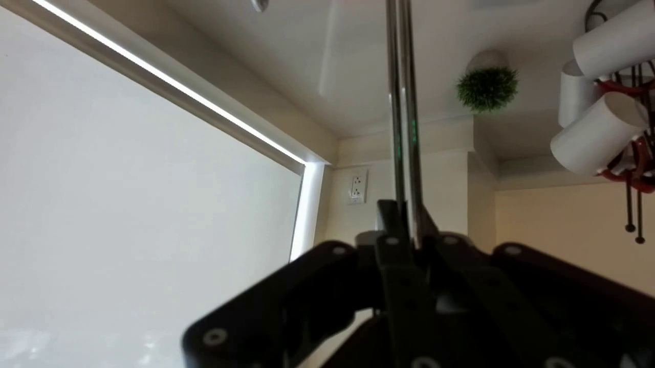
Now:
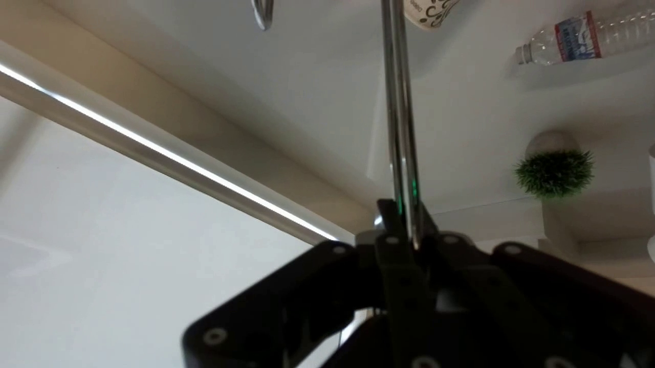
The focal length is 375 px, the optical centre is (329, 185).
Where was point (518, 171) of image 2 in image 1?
[458, 86]
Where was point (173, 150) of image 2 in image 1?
[132, 50]
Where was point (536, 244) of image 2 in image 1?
[466, 156]
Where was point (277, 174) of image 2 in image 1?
[237, 84]
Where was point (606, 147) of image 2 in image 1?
[530, 68]
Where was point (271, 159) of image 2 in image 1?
[232, 68]
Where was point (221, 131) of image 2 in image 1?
[182, 33]
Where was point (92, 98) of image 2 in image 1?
out of view
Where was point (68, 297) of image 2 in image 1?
[37, 190]
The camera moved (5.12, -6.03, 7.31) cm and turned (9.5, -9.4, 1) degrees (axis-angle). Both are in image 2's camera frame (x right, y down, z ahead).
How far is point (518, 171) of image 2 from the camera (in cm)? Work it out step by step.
Match in image 1: (458, 86)
Lens distortion: small
Corrected for the turn = (458, 86) rotated by (-9.5, 9.4, -1) degrees = (525, 143)
Parallax in y = 143 − 171 = -28 px
Pixels from centre = 143 − 185 = -42 px
Depth = (focal length × move down − pixels from centre × move ahead) ÷ parallax = (375 × (-6.03) − (-42) × 7.31) ÷ (-28) = (-2261.25 − (-307.02)) ÷ (-28) = -1954.23 ÷ (-28) = 69.8 cm
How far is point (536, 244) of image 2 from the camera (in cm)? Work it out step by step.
Match in image 1: (466, 156)
Lens distortion: small
Corrected for the turn = (466, 156) rotated by (-9.5, 9.4, -1) degrees = (541, 215)
Parallax in y = 215 − 244 = -29 px
Pixels from centre = 215 − 185 = 30 px
Depth = (focal length × move down − pixels from centre × move ahead) ÷ parallax = (375 × (-6.03) − 30 × 7.31) ÷ (-29) = (-2261.25 − 219.3) ÷ (-29) = -2480.55 ÷ (-29) = 85.5 cm
